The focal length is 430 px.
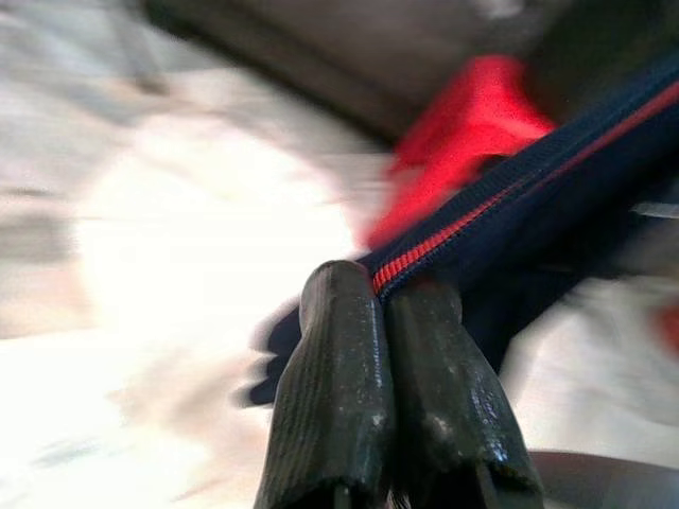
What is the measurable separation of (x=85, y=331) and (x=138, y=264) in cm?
14.7

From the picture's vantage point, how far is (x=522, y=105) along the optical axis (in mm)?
889

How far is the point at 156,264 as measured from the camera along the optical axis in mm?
809

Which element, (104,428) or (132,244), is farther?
(132,244)

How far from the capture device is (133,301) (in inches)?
30.10

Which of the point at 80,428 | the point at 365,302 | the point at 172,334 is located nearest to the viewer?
the point at 365,302

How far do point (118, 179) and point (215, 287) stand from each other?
0.997 feet

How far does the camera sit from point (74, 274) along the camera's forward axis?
2.492 ft

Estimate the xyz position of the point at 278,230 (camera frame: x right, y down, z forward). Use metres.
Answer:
(-0.147, -0.052, 0.960)

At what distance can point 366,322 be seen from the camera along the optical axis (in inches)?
2.69

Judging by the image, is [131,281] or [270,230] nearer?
[131,281]

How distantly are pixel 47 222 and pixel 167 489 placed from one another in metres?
0.520

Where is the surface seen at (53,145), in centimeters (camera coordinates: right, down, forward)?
(-58.0, -21.6, 85.0)

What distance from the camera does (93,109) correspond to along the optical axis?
0.931 meters

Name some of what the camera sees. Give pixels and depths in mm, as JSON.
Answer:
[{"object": "shirt", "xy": [509, 202], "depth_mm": 81}]

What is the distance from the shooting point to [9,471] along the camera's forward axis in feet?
1.835

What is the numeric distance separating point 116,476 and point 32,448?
116 mm

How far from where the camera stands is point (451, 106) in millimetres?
1001
